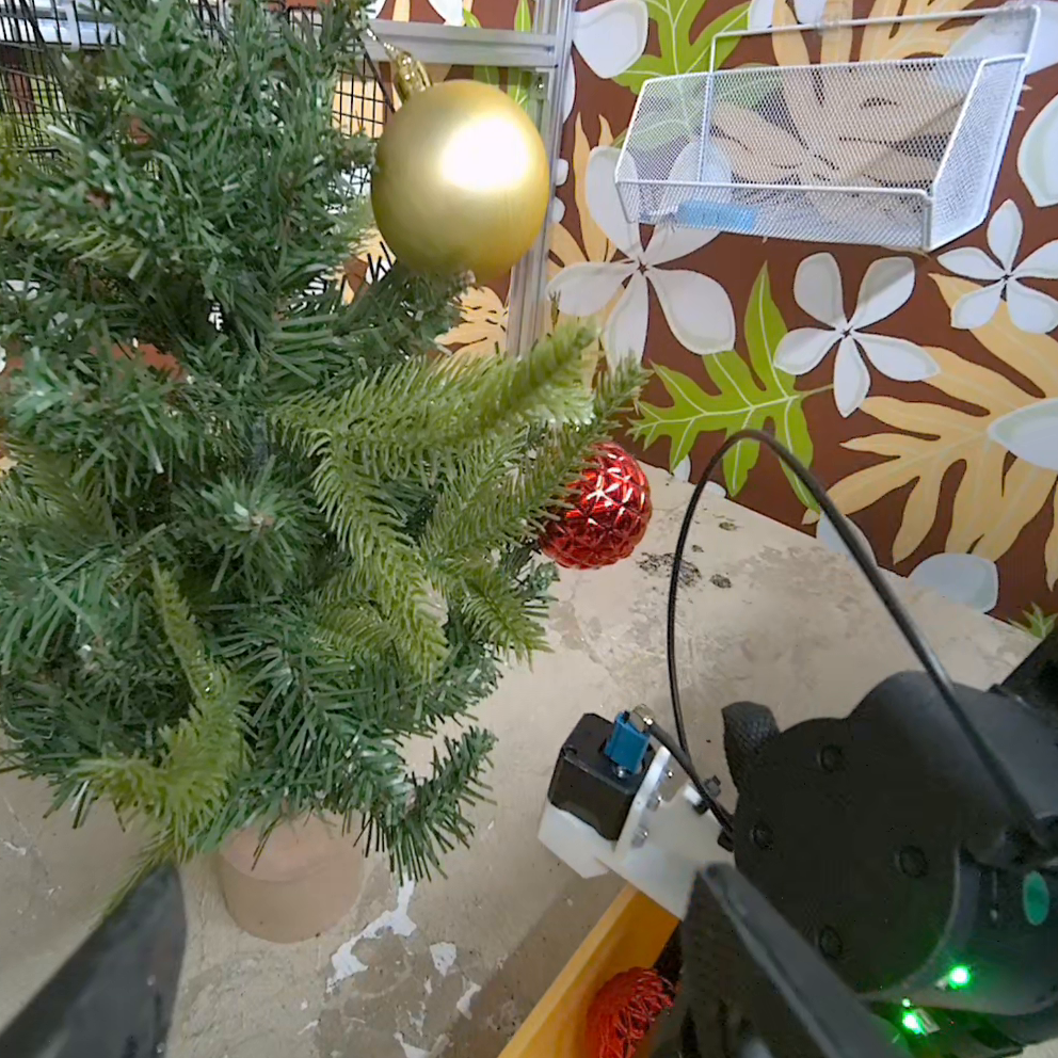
**Question:** Compared to 4 cm, is the gold ornament at pixel <462, 170> wider? True or false?
**Answer:** True

**Question:** Where along the depth axis is the gold ornament at pixel <462, 170>, counting from the camera?
**Answer:** Roughly 21.2 cm

**Question:** How far is the red bauble at pixel <597, 529> from the gold ornament at pixel <462, 170>?
**Answer:** Roughly 14.8 cm

**Question:** Give me the depth of the red bauble at pixel <597, 529>.
**Answer:** Roughly 30.1 cm

